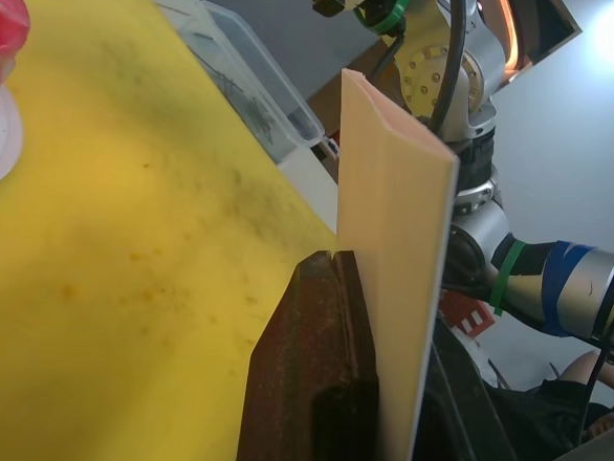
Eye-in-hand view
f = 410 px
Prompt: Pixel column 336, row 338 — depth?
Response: 2.5 inches.

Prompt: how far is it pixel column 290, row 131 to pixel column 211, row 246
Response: 9.9 inches.

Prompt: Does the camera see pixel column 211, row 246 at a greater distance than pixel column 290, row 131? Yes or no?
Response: No.

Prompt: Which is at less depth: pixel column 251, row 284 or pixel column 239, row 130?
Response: Pixel column 251, row 284.

